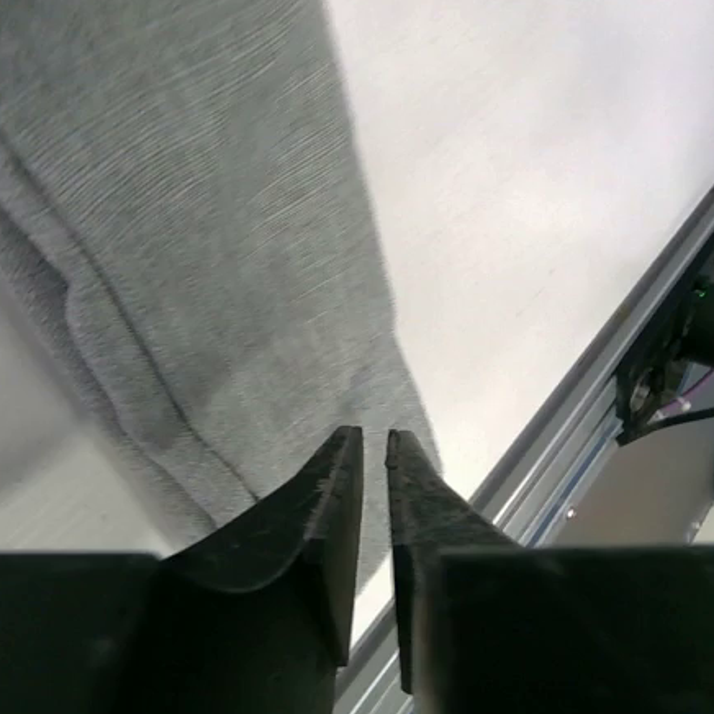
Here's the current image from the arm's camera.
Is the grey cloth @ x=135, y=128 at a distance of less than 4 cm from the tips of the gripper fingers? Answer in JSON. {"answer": false}
